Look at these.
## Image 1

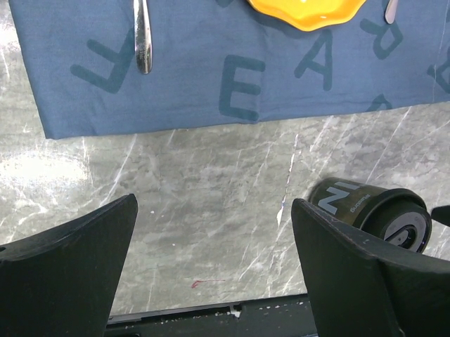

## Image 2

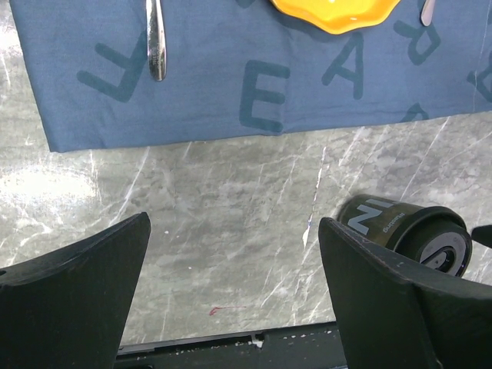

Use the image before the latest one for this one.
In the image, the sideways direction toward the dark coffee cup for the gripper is right.
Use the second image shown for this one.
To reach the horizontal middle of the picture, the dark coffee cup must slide left.
